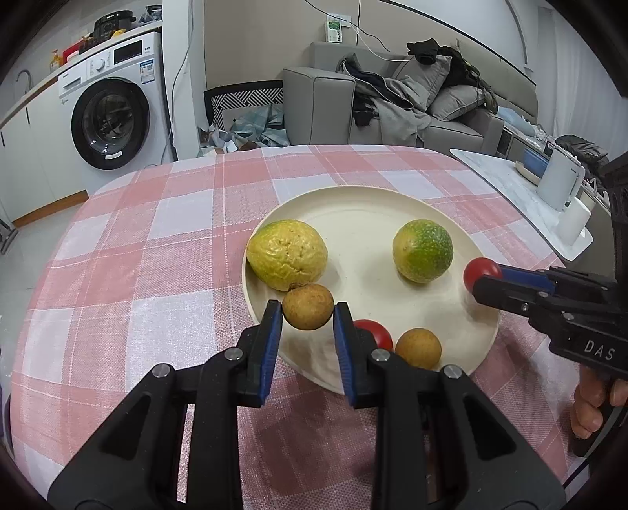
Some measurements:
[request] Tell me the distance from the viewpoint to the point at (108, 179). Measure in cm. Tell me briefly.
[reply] Depth: 90.9 cm.
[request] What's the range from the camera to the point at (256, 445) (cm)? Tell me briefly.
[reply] Its depth is about 9.5 cm.
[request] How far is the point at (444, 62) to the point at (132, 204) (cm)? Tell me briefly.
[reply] ~156.9 cm
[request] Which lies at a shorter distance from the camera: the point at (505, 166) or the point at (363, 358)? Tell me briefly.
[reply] The point at (363, 358), I think.
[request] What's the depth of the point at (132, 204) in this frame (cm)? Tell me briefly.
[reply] Approximately 24.8 cm.
